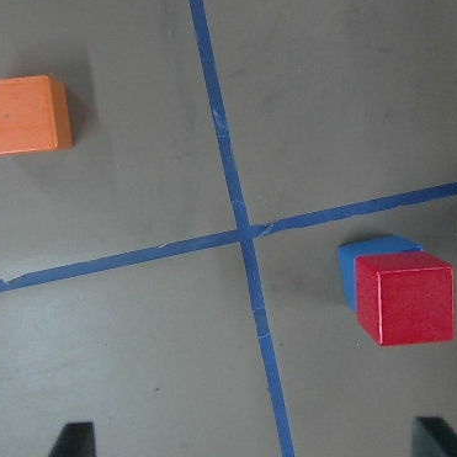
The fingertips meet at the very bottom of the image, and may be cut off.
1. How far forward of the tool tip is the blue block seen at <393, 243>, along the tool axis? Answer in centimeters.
26.2 cm.
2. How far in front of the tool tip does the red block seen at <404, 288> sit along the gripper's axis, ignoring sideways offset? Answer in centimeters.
18.9 cm.
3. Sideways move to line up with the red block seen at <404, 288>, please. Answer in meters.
0.107 m right.
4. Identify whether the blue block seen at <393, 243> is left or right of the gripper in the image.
Right.
